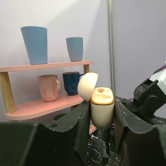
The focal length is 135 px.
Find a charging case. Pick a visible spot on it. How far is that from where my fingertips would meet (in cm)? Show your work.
Where the fingertips would meet: at (101, 101), depth ≈ 14.9 cm
Charging case: at (102, 111), depth ≈ 11.6 cm
Forward = object depth - fingertip depth = 11.6 - 14.9 = -3.3 cm
Right of the fingertips ≈ 0.1 cm
Down from the fingertips ≈ 0.4 cm
Total distance = sqrt(forward^2 + right^2 + down^2) = sqrt((-3.3)^2 + 0.1^2 + 0.4^2) = 3.3 cm
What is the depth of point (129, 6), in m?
0.896
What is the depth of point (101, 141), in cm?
60.5
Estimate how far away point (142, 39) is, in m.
0.876
